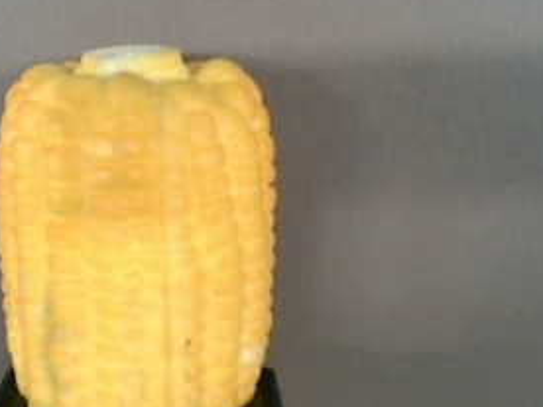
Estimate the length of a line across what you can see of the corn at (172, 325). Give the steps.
Actual size ≈ 4.6 cm
Edge pixels: (6, 325), (270, 325)
Size in the image = 270 - 6 = 264 px
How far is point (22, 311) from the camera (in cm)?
12.9
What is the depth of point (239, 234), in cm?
12.7
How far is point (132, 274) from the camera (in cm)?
12.1
